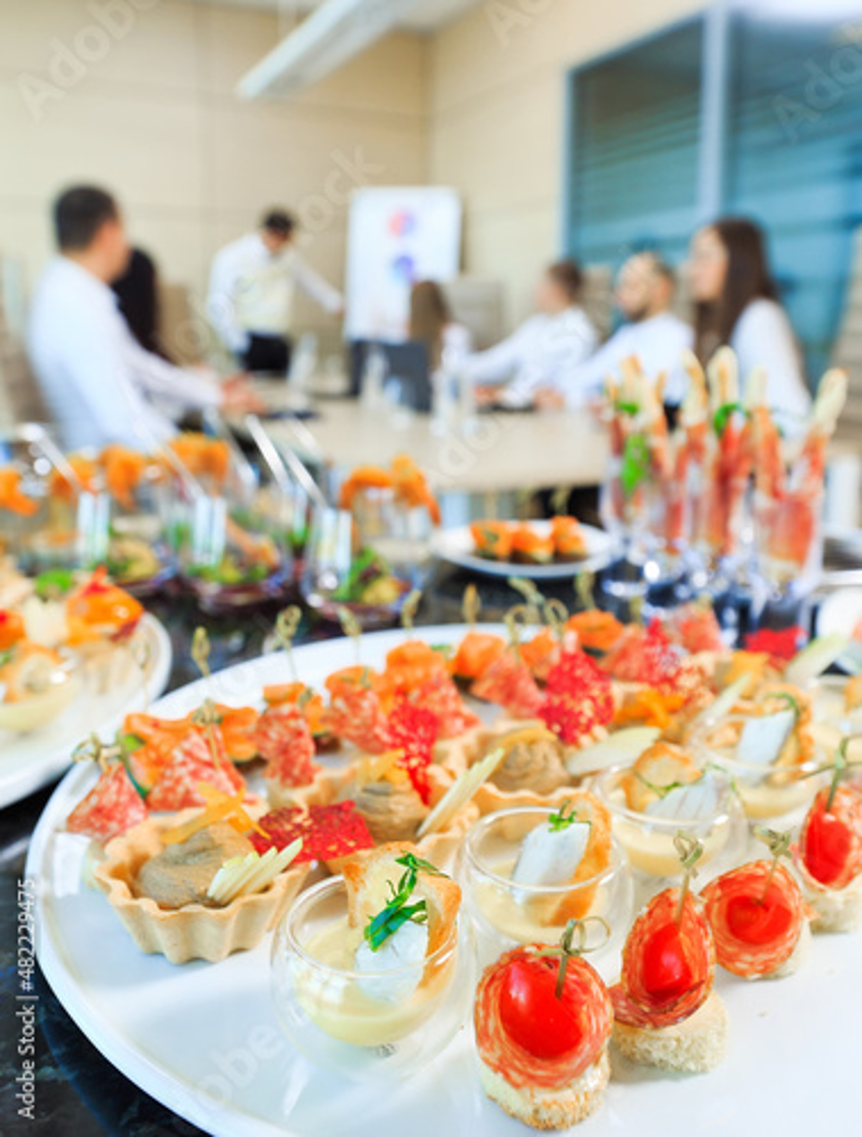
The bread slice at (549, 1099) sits 45.9 cm from the camera.
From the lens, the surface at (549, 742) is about 66.2 cm away.
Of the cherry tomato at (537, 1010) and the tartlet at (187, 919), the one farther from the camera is the tartlet.
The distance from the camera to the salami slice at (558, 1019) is 45.7 cm.
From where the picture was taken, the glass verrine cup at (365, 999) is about 46.8 cm away.
